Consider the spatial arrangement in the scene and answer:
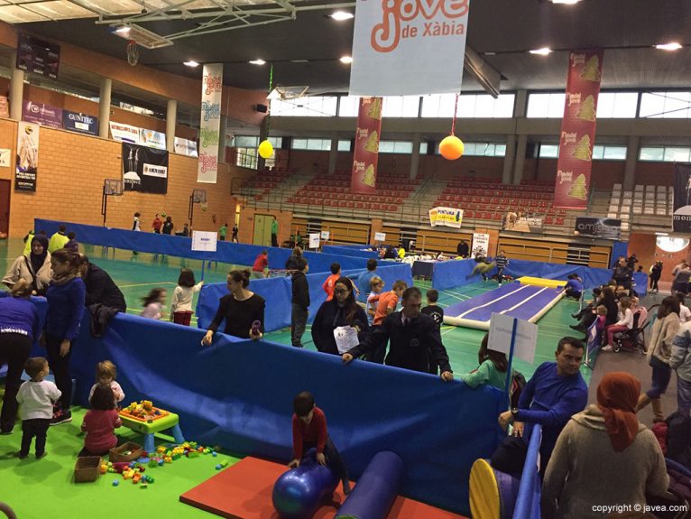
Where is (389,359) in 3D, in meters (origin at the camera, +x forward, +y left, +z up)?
(4.80, -0.40, -0.93)

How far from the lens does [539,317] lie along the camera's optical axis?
13.9 m

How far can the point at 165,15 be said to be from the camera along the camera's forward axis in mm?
15508

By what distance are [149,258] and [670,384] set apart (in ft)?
60.3

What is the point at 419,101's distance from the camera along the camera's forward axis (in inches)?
1277

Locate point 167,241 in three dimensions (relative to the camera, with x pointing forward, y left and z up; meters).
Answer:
(19.94, 6.85, 0.69)

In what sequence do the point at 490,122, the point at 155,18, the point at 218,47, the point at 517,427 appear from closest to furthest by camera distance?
1. the point at 517,427
2. the point at 155,18
3. the point at 218,47
4. the point at 490,122

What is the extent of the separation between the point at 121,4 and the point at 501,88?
2015 cm

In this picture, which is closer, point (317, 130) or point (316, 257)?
point (316, 257)

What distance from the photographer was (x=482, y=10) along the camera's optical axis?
1565cm

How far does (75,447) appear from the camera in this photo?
188 inches

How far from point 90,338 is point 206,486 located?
2418 millimetres

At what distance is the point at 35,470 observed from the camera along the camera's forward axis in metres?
4.30

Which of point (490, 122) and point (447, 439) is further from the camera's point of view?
point (490, 122)

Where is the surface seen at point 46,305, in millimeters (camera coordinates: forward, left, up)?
(5734, 3306, -509)

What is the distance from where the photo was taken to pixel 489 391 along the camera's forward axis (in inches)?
158

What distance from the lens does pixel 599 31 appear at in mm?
16469

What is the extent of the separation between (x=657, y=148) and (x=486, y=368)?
31028 millimetres

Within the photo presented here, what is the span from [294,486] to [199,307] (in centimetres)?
523

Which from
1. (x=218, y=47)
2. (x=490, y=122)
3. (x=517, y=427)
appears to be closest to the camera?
(x=517, y=427)

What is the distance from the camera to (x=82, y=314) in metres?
5.08

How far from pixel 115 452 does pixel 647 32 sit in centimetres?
1895
